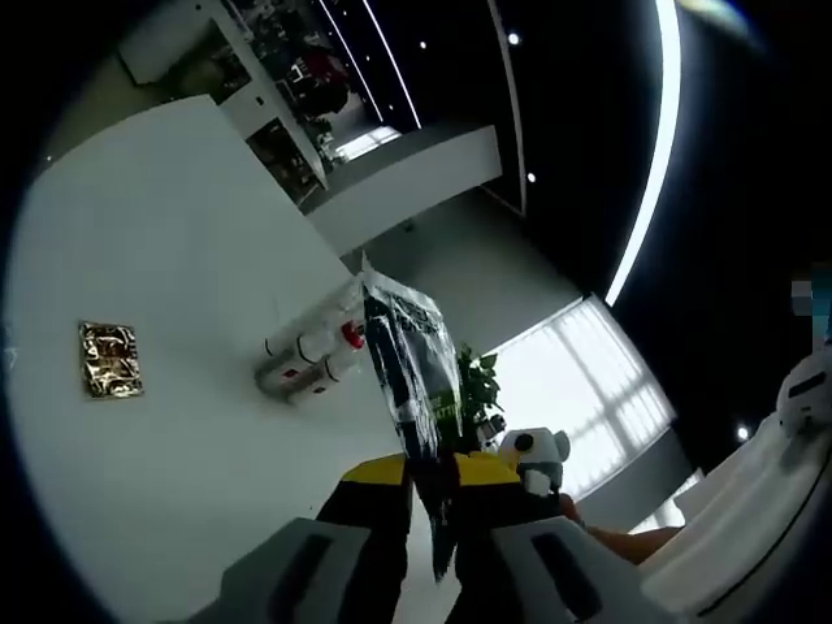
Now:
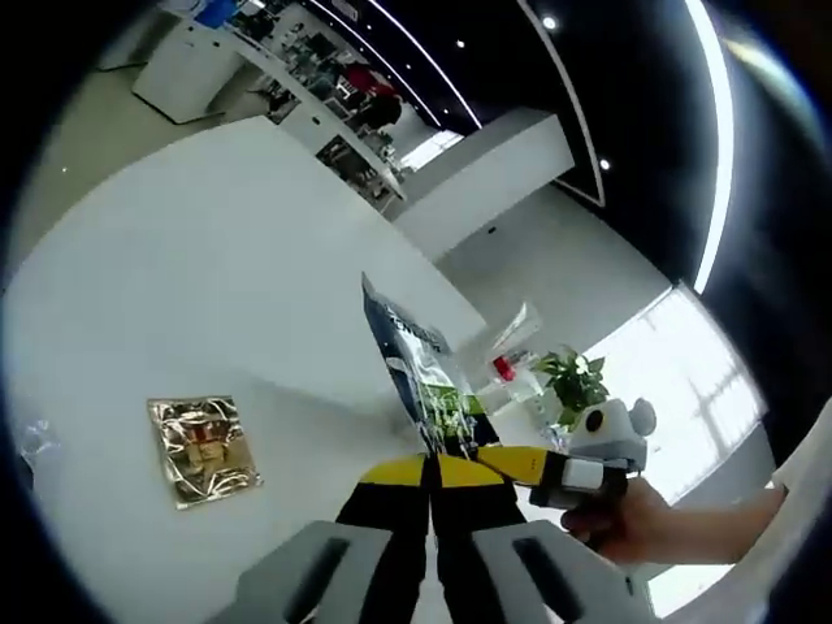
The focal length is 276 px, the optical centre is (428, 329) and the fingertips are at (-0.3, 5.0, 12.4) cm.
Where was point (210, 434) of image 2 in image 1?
[115, 351]
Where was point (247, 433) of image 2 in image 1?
[140, 356]
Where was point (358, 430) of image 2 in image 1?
[231, 378]
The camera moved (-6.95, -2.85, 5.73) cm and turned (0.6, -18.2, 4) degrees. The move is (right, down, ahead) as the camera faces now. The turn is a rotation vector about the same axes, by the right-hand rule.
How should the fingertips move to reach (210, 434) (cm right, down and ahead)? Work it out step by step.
In image 1: (115, 351)
Lens distortion: too large to triangulate
Estimated depth: about 11.8 cm
Right of the camera: about -13.1 cm
Down from the camera: about 6.3 cm
From the fingertips = (right, down, depth) - fingertips = (-13.1, 6.3, 11.8) - (-0.3, 5.0, 12.4) = (-12.8, 1.3, -0.6) cm
If I closed now, would that point be between the fingertips? no
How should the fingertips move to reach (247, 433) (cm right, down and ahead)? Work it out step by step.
In image 1: (140, 356)
Lens distortion: significant, but it mostly cancels in the depth
Corrected for the turn = (140, 356) rotated by (-0.6, 18.2, -4) degrees = (283, 366)
Parallax in y = 366 - 433 = -67 px
Pixels from centre = 366 - 329 = 37 px
Depth = (focal length * move down - pixels from centre * move ahead) / parallax = (276 * (-2.85) - 37 * 5.73) / (-67) = (-786.6 - 212.01) / (-67) = -998.61 / (-67) = 14.9 cm
Right of the camera: about -12.4 cm
Down from the camera: about 7.1 cm
From the fingertips = (right, down, depth) - fingertips = (-12.4, 7.1, 14.9) - (-0.3, 5.0, 12.4) = (-12.1, 2.1, 2.5) cm
If I closed now, would that point be between the fingertips? no
